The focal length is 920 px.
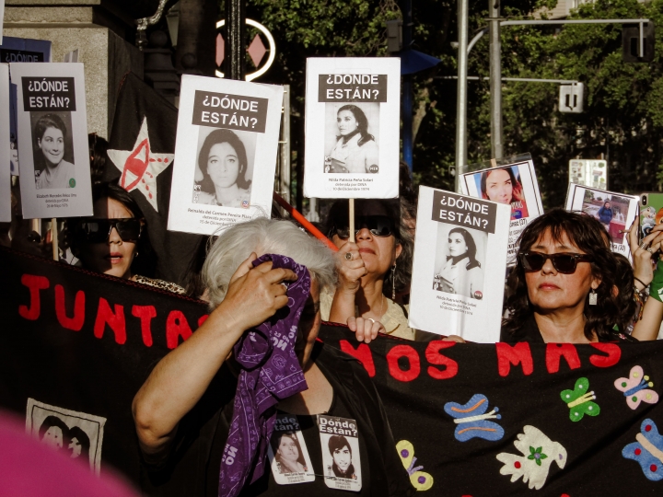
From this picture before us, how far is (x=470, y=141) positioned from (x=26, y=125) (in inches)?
1103

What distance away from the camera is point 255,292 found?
6.56ft

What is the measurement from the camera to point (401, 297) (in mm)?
4672

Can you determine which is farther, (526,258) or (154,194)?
(154,194)

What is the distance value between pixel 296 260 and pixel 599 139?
46231 mm

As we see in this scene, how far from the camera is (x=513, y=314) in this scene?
361cm

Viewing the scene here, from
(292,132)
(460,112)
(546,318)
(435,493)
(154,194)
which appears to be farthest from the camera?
(292,132)

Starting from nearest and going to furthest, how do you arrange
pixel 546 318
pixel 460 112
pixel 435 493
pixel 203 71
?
pixel 435 493 → pixel 546 318 → pixel 203 71 → pixel 460 112

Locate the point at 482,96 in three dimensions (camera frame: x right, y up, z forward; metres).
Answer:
(4.51, 4.56, 27.59)

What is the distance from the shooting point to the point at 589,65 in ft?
137

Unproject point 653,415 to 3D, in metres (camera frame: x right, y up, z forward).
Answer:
(1.07, -0.56, 3.07)

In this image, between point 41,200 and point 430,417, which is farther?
point 41,200

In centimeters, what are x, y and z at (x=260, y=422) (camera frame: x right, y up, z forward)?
(-17, -41, 214)

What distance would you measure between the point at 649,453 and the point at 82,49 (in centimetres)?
430

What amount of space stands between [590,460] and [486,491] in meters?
0.36

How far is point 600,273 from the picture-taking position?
11.5 feet

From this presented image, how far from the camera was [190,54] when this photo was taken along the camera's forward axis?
791cm

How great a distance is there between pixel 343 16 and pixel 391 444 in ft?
67.5

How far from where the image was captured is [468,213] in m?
3.59

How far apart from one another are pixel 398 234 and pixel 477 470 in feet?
5.03

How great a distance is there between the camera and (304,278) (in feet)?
7.14

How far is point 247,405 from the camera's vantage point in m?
2.09

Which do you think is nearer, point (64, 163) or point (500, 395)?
point (500, 395)
